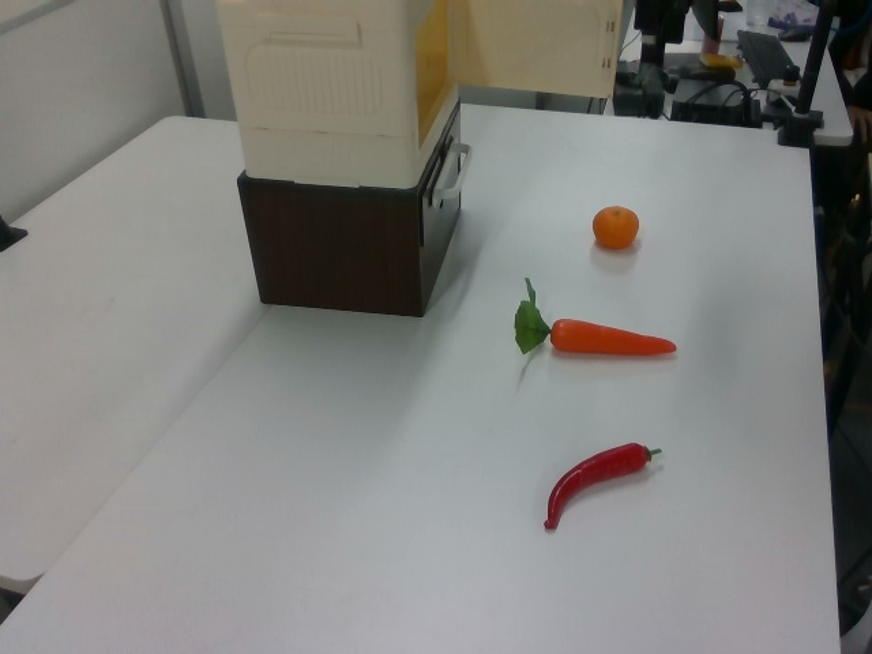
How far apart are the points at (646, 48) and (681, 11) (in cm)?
10.4
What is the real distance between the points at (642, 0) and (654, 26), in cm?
3.5
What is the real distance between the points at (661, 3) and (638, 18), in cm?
4.5
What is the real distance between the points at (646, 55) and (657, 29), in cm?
3.4
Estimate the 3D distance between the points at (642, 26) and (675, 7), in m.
0.119
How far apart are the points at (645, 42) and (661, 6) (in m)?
0.050
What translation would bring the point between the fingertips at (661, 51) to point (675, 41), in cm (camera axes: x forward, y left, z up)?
2.7, -2.6, 2.2
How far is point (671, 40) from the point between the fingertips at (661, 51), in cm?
4.3
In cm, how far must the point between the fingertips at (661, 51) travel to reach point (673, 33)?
4.5
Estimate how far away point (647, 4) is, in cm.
101.2
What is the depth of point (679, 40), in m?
1.128
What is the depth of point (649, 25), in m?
1.021
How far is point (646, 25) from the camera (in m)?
1.025
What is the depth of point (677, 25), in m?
1.119
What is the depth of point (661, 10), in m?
1.036
